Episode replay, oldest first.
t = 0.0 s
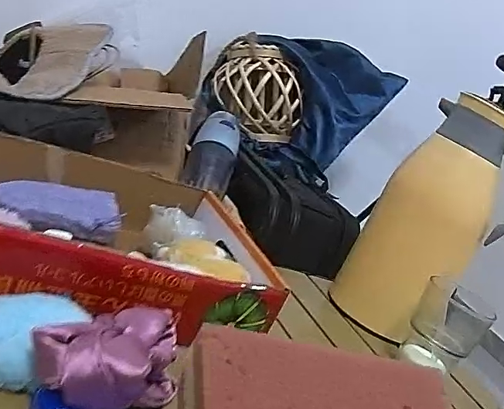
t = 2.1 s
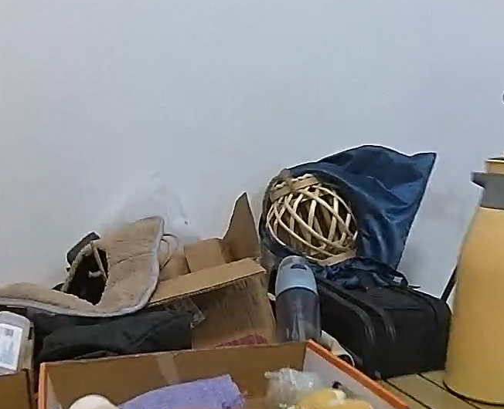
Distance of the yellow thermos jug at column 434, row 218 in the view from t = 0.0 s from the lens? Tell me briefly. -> Its depth is about 24.8 inches.
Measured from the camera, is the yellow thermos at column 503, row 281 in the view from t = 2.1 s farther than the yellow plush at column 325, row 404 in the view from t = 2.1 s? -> yes
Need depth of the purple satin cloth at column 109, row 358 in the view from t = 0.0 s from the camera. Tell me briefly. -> Maybe 11.6 inches.
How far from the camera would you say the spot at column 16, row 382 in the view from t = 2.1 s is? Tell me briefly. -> Close to 21.9 inches.
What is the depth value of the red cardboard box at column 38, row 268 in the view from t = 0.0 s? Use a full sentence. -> The red cardboard box at column 38, row 268 in the view from t = 0.0 s sits about 14.9 inches away.
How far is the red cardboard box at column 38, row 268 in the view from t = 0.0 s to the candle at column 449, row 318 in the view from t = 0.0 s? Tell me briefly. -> Roughly 15.9 inches.
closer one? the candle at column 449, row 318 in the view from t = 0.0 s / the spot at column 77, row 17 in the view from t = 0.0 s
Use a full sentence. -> I'd say the candle at column 449, row 318 in the view from t = 0.0 s.
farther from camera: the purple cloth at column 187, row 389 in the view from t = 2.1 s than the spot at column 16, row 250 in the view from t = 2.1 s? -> no
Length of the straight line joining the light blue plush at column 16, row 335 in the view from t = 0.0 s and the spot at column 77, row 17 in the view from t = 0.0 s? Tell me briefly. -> They're about 33.8 inches apart.
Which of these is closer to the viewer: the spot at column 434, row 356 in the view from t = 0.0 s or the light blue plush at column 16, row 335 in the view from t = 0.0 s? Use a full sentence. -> The light blue plush at column 16, row 335 in the view from t = 0.0 s is the nearer one.
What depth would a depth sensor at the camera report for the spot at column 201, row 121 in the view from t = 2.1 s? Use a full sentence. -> The spot at column 201, row 121 in the view from t = 2.1 s sits about 48.5 inches away.
